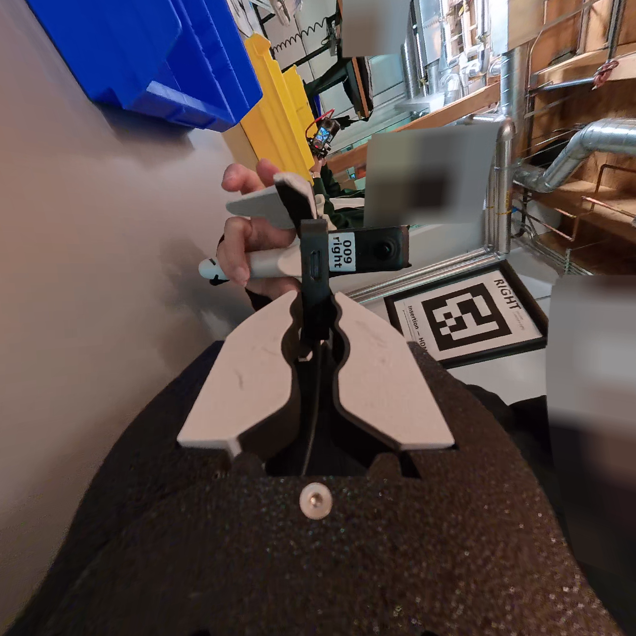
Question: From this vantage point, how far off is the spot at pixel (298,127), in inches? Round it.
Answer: That's 29 inches.

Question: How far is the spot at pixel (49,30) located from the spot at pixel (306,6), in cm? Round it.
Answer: Around 604 centimeters.

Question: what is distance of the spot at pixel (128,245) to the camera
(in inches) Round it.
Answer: I'd say 8 inches.

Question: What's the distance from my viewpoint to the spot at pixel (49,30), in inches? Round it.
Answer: Looks like 8 inches.

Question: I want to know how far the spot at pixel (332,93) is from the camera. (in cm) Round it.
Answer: About 463 centimeters from the camera.

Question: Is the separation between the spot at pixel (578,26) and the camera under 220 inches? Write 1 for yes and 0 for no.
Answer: 1

